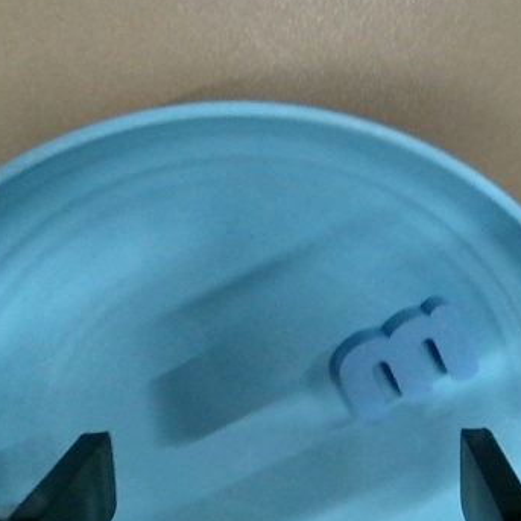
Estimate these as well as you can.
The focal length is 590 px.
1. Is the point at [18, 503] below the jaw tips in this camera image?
Yes
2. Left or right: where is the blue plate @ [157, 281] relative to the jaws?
Left
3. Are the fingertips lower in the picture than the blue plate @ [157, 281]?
Yes
